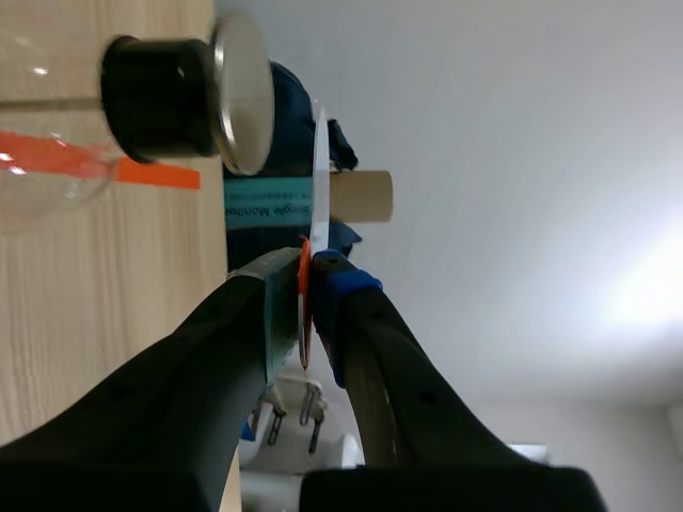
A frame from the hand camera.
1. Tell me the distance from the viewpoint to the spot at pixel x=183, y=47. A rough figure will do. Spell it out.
Twelve centimetres.
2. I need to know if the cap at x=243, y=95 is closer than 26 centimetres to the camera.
Yes.
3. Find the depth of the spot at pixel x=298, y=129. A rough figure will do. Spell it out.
Fifty-six centimetres.
